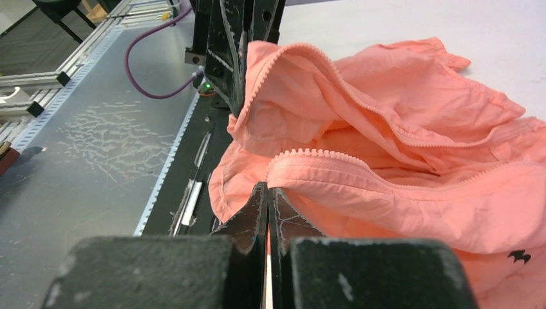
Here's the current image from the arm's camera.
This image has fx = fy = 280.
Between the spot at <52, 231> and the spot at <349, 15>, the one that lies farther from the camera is the spot at <349, 15>.
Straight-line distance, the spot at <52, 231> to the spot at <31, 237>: 3.4 cm.
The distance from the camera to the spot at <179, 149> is 47.5 cm.
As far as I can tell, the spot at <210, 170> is 43.6 cm from the camera.
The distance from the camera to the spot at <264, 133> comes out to 19.4 cm.
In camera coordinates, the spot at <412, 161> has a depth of 31.3 cm.
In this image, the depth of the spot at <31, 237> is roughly 42.1 cm.
